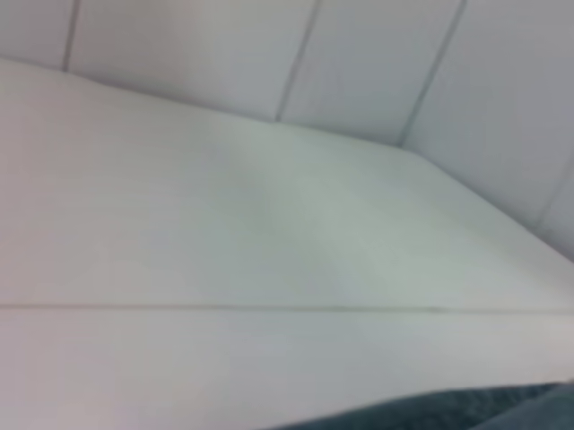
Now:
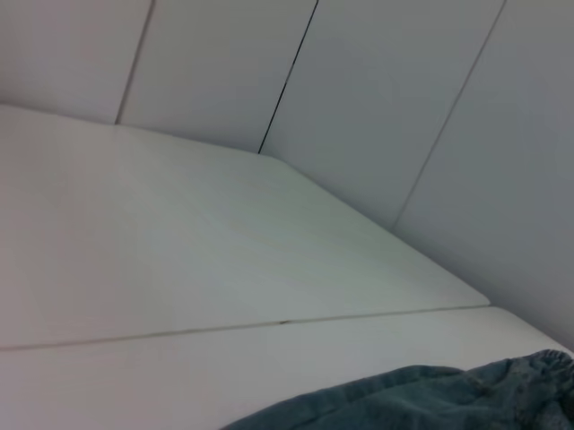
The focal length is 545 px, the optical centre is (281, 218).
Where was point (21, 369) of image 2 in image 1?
[250, 323]
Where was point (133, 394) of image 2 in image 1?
[327, 351]
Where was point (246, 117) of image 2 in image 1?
[390, 114]
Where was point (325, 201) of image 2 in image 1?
[466, 197]
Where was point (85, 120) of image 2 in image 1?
[252, 118]
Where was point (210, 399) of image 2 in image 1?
[384, 363]
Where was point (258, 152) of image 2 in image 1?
[400, 147]
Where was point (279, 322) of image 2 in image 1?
[432, 308]
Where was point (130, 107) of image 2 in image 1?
[290, 106]
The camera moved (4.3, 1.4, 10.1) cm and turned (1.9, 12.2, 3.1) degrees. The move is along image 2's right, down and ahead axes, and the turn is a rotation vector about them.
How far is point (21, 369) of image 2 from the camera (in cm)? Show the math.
Match in image 1: (250, 323)
Lens distortion: small
With the camera's turn undone = (250, 323) rotated by (-1.9, -12.2, -3.1) degrees = (136, 351)
Parallax in x = 136 - 21 = 115 px
Pixels from centre = 136 - 281 = -145 px
Depth = (focal length * move right - pixels from centre * move ahead) / parallax = (545 * 4.3 - (-145) * 10.1) / 115 = (2343.5 - (-1464.5)) / 115 = 3808 / 115 = 33.1 cm
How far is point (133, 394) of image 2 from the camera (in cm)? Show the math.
Match in image 1: (327, 351)
Lens distortion: small
With the camera's turn undone = (327, 351) rotated by (-1.9, -12.2, -3.1) degrees = (218, 371)
Parallax in x = 218 - 133 = 85 px
Pixels from centre = 218 - 281 = -63 px
Depth = (focal length * move right - pixels from centre * move ahead) / parallax = (545 * 4.3 - (-63) * 10.1) / 85 = (2343.5 - (-636.3)) / 85 = 2979.8 / 85 = 35.1 cm
